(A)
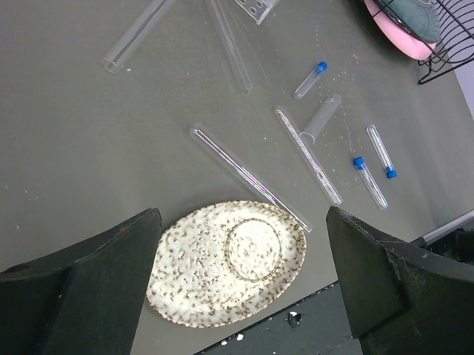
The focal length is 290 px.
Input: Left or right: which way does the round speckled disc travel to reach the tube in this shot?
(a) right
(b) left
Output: b
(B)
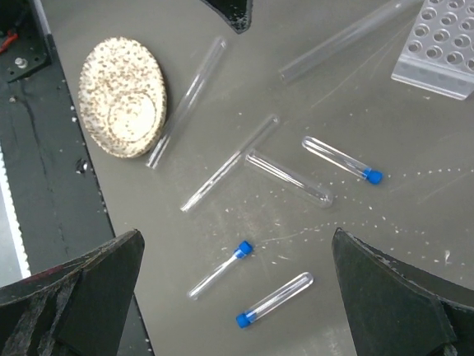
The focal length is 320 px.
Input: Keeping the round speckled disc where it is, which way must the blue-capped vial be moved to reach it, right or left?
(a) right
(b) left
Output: b
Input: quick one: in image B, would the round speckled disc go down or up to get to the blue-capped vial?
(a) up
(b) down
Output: b
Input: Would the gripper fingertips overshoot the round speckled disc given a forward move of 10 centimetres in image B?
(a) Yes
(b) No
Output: b
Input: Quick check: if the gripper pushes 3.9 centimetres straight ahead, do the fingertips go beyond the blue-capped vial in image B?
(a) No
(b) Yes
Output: a
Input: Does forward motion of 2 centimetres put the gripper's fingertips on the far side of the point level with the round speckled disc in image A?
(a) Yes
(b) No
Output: b
